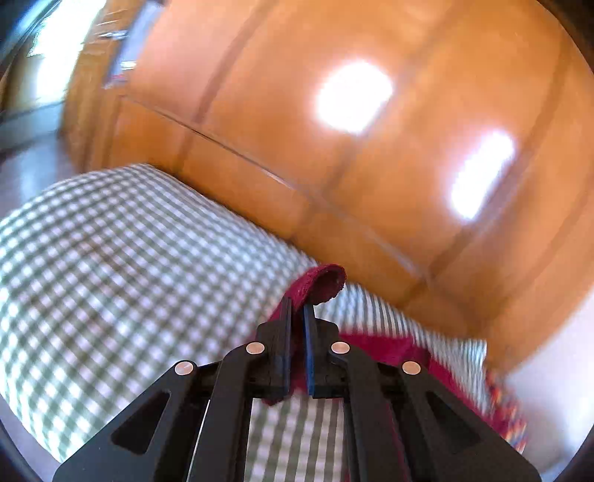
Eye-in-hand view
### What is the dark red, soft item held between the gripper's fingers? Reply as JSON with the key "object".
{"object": "cloth"}

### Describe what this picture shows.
A black gripper holds a dark red cloth over a bed with a checked cover, with a shiny brown wooden panel behind it.

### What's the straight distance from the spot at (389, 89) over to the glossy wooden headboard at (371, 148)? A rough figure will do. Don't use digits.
One hundred fifty millimetres

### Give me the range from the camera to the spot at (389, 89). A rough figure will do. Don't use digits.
Three hundred eighty millimetres

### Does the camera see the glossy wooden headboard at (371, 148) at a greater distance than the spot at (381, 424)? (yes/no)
Yes

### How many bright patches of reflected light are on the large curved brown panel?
There are two bright patches of reflected light.

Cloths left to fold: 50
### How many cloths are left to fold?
50 cloths

